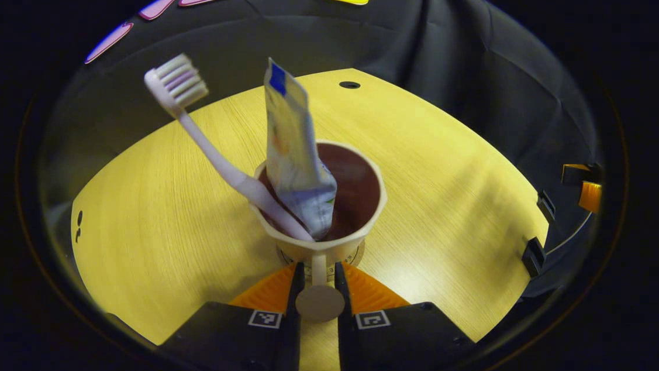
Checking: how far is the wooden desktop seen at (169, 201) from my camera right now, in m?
0.197 m
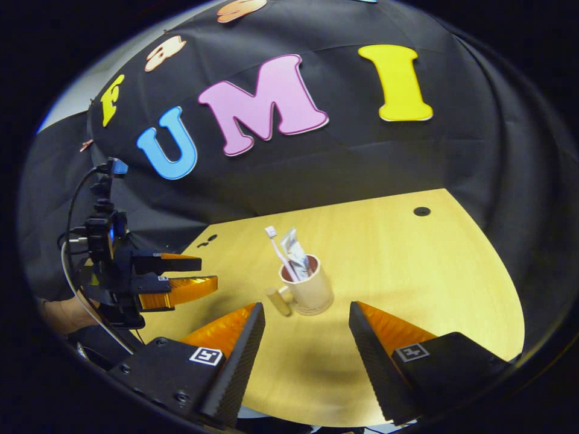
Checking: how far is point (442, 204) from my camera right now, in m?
0.458 m
